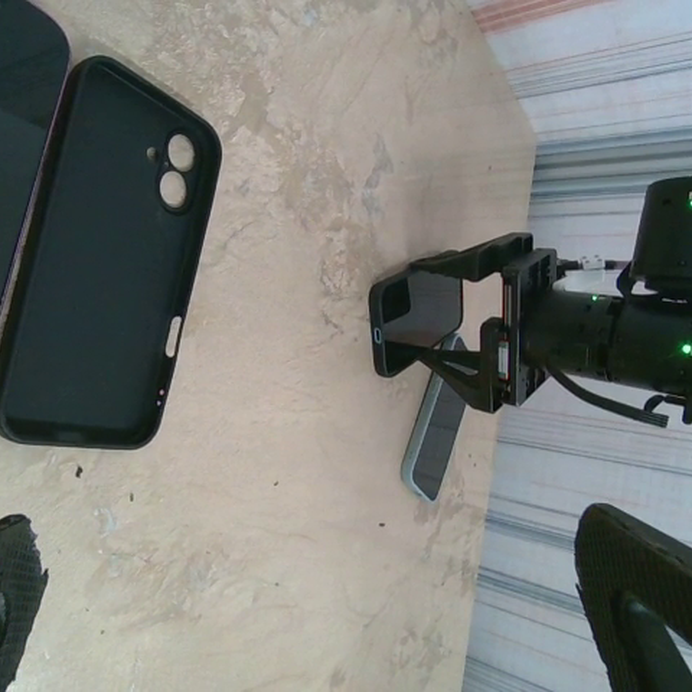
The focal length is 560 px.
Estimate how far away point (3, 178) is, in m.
0.188
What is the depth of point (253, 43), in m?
0.290
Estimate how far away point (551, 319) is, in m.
0.371
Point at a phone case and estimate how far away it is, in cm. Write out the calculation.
Location: (111, 255)
Edge pixels: (67, 444), (151, 83)
Size in the image = √((151 − 67)² + (444 − 83)²) = 371 px
Physical size ≈ 15.0 cm
Depth = focal length × physical size / size in the image = 560 × 15.0 / 371 = 22.6 cm
